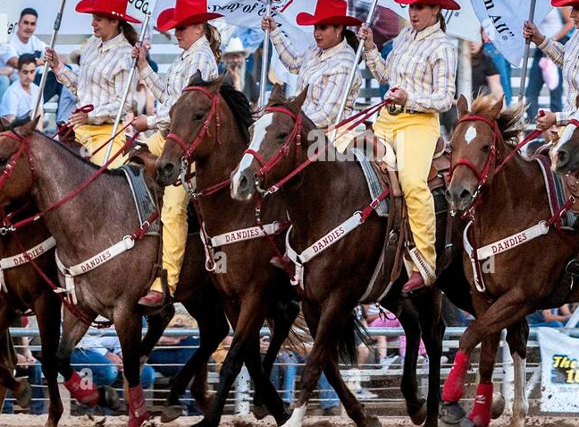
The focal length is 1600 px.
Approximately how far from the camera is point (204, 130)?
37.1ft

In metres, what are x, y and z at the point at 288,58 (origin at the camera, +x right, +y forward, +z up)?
(-0.01, 13.48, 1.31)

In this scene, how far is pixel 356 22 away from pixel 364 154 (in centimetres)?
121

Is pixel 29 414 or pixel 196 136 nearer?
pixel 196 136

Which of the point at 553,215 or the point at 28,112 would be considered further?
the point at 28,112

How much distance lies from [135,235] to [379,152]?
193 centimetres

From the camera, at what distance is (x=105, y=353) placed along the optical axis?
15.8 metres

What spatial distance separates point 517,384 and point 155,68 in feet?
24.0

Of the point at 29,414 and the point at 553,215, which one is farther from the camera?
the point at 29,414

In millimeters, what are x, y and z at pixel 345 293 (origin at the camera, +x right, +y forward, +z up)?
(400, 11417, -569)

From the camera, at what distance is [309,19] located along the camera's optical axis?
41.6 ft

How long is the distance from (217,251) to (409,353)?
1.89 m

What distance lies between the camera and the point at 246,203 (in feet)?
37.6

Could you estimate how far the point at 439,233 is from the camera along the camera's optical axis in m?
12.0

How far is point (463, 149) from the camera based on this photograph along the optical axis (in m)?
11.0

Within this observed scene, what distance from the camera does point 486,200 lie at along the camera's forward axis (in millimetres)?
11241

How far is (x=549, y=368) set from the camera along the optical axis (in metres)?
15.1

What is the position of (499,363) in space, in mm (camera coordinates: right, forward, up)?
(2087, 15780, -1490)

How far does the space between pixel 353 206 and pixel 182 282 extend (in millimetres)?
1532

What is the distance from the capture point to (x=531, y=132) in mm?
11500

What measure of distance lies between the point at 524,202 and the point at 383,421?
384 cm
